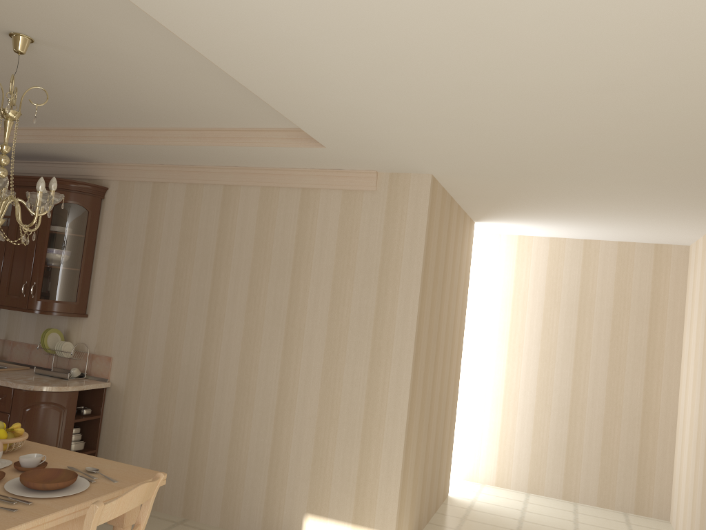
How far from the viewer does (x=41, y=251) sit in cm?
457

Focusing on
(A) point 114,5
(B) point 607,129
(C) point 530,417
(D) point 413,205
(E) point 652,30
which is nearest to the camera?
(E) point 652,30

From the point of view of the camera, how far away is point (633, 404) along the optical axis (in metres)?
5.67

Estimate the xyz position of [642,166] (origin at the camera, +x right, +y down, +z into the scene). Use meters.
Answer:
(1.53, -0.52, 3.24)

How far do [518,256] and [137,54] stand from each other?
441 centimetres

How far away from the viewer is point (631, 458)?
5.63 metres

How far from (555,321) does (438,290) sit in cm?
210

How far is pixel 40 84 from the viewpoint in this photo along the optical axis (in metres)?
3.30

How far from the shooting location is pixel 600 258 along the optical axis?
5899 mm

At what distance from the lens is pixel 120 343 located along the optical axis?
15.1 ft

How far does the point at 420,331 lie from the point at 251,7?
2529mm

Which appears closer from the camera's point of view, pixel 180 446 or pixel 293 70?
pixel 293 70

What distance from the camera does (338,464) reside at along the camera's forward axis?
3946 mm

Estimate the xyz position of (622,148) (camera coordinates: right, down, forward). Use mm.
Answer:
(1301, -565, 2954)

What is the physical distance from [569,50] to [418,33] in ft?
1.63

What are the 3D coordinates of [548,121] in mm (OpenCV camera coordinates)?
(862, -631, 2696)

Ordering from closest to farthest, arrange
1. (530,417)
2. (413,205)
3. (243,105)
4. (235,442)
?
(243,105)
(413,205)
(235,442)
(530,417)

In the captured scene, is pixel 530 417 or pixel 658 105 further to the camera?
pixel 530 417

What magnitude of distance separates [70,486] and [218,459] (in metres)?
1.91

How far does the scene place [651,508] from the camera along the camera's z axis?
554cm

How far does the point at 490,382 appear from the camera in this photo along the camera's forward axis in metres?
6.12

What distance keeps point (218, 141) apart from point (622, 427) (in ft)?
14.7

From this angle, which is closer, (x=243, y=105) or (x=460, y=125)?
(x=460, y=125)
